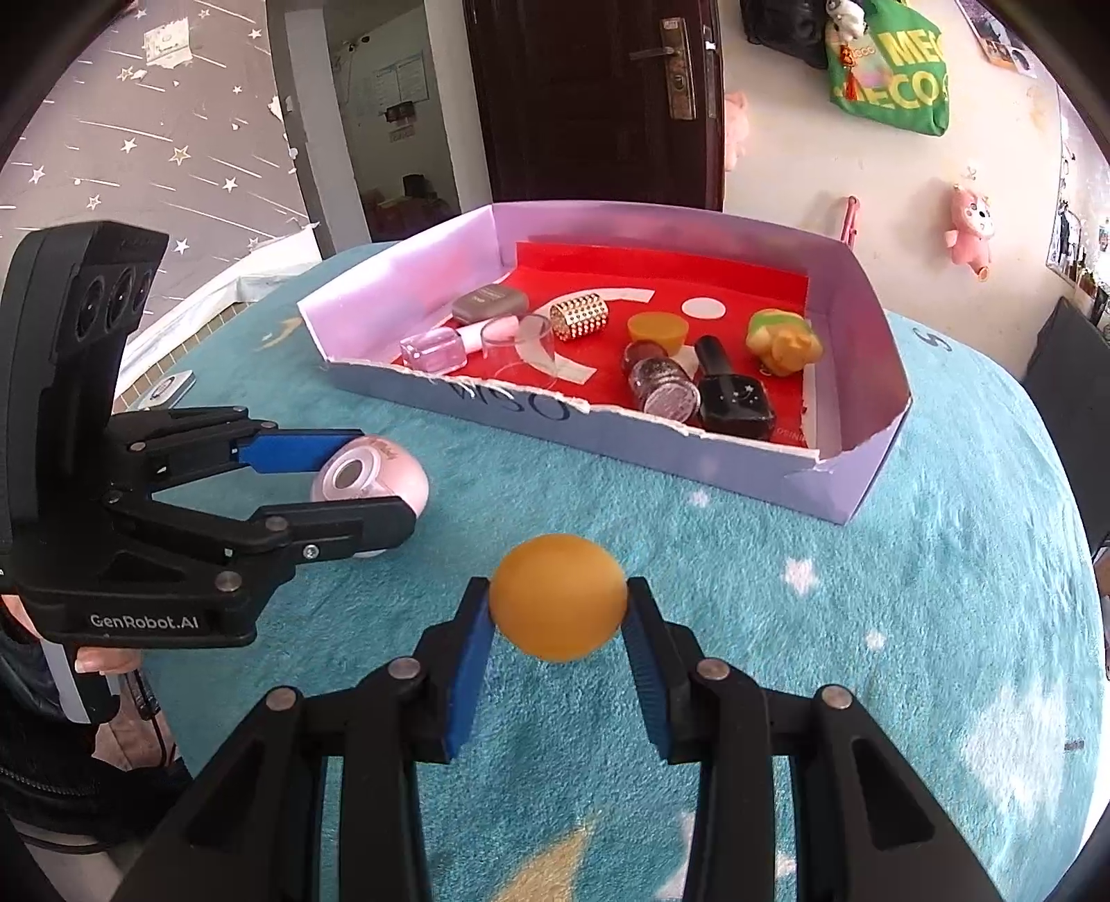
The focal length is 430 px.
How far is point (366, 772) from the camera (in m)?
0.046
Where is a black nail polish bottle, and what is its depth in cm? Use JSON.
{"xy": [732, 400], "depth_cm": 17.6}
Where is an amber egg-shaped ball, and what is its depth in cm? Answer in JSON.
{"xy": [557, 597], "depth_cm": 10.2}
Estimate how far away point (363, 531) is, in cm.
12.6
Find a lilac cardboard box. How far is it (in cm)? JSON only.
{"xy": [868, 479], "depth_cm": 12.9}
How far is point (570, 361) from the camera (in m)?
0.246
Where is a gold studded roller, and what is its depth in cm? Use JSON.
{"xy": [580, 316], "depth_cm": 24.7}
